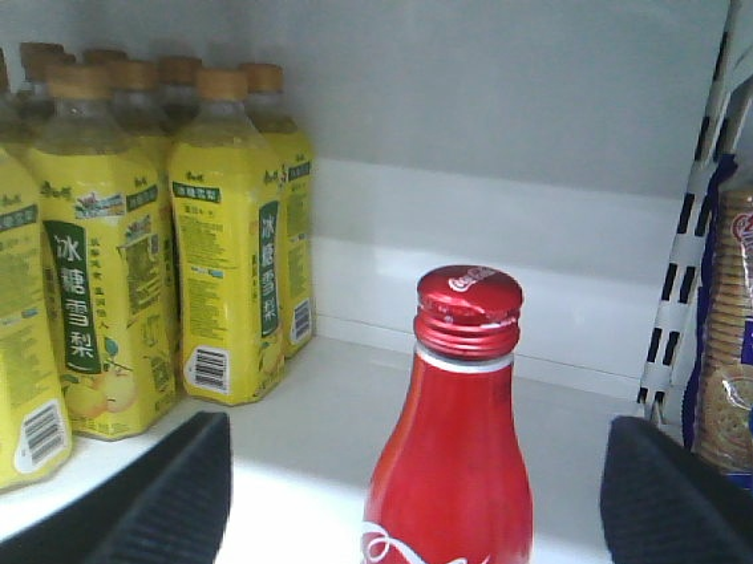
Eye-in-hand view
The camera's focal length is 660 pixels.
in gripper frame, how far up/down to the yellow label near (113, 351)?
3.7 inches down.
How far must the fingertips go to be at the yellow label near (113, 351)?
12.4 inches.
